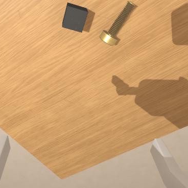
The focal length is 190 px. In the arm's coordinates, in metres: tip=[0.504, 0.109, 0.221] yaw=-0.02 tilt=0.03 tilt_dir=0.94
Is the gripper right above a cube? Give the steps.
Cube: at (74, 17)
Spot straight below the gripper: (72, 32)
Offset right in the picture ≈ 0.002 m
Offset up in the picture ≈ 0.033 m
Picture right, in the arm's axes = (cos(yaw), sin(yaw)) = (cos(-0.02), sin(-0.02)) = (1.000, -0.020)
Picture up, in the arm's axes = (-sin(yaw), cos(yaw)) = (0.020, 1.000)
Move = offset right × picture right + offset up × picture up = 0.002 × (1.000, -0.020) + 0.033 × (0.020, 1.000) = (0.003, 0.033) m
Target = tip + move = (0.504, 0.109) + (0.003, 0.033) = (0.507, 0.142) m
Length of the move = √(0.003² + 0.033²) = 0.033 m
Lined up (within 0.02 m)? 0.033 ≥ 0.02, so no
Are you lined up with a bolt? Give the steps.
Bolt: at (116, 25)
Spot straight below the gripper: (72, 32)
Offset right in the picture ≈ 0.074 m
Offset up in the picture ≈ 0.019 m
Picture right, in the arm's axes = (cos(yaw), sin(yaw)) = (cos(-0.02), sin(-0.02)) = (1.000, -0.020)
Picture up, in the arm's axes = (-sin(yaw), cos(yaw)) = (0.020, 1.000)
Move = offset right × picture right + offset up × picture up = 0.074 × (1.000, -0.020) + 0.019 × (0.020, 1.000) = (0.074, 0.018) m
Target = tip + move = (0.504, 0.109) + (0.074, 0.018) = (0.578, 0.127) m
Length of the move = √(0.074² + 0.018²) = 0.076 m
Lined up (within 0.02 m)? 0.076 ≥ 0.02, so no
